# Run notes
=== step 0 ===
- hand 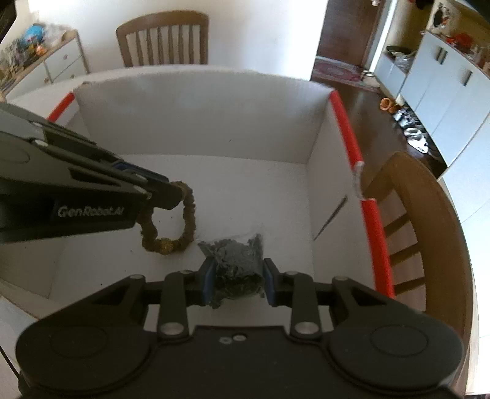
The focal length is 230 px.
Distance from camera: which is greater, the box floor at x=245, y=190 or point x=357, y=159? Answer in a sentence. Between the box floor at x=245, y=190 and point x=357, y=159, the one lying at greater depth is the box floor at x=245, y=190.
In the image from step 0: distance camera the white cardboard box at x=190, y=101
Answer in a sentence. In camera coordinates, the white cardboard box at x=190, y=101 has a depth of 0.205 m.
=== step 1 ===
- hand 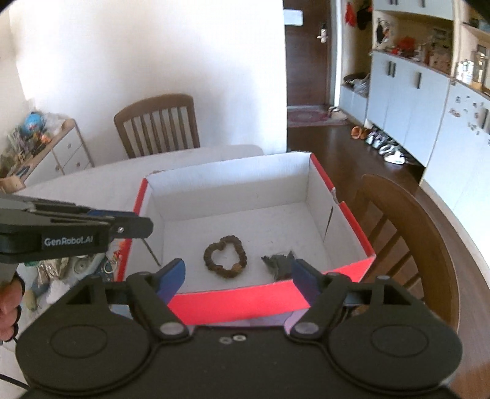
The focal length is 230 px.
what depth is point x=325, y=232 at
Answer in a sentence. From where the picture was taken, point x=325, y=232 is about 0.337 m away.
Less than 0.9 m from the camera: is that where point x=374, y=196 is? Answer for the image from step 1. yes
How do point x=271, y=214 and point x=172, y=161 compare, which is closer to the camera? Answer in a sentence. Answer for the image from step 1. Between point x=271, y=214 and point x=172, y=161, the lens is nearest to point x=271, y=214.
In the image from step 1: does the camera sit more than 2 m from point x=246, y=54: no
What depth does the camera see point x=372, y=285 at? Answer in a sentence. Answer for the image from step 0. Point x=372, y=285 is at a depth of 0.104 m.
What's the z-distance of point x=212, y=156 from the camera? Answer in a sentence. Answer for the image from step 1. By my estimate, point x=212, y=156 is 0.583 m from the camera.
